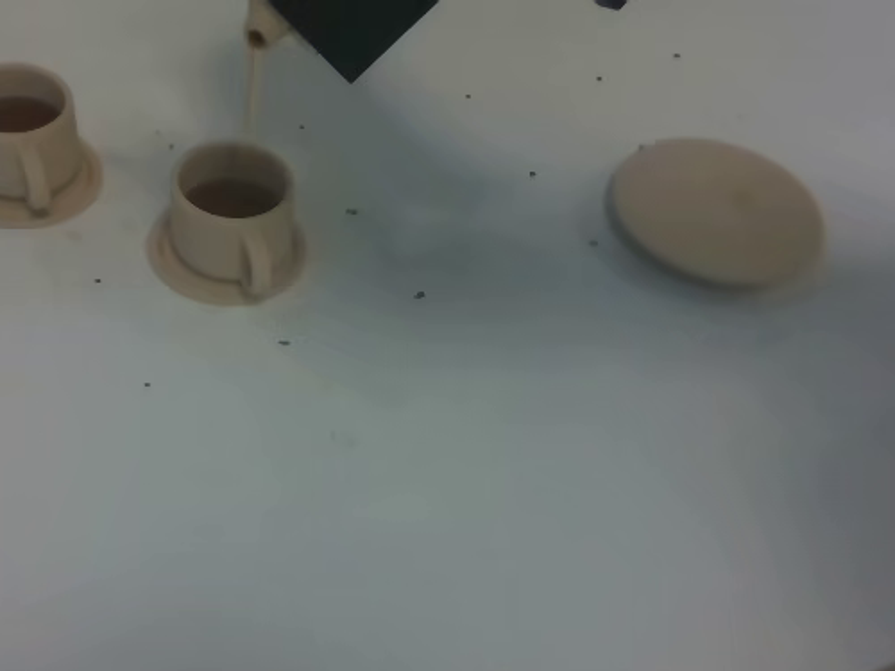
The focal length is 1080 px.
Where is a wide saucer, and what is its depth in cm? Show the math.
Pixel: (718, 212)
Opposite edges: (610, 178), (824, 250)
Apparent size = √((824 − 610)² + (250 − 178)²) = 226 px
Real size ≈ 10.9 cm
Distance from the camera = focal length × real size ÷ apparent size = 1080 × 10.9 ÷ 226 = 52.1 cm
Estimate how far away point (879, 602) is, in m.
0.414
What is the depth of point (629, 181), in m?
0.548
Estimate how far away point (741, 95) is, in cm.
61.5
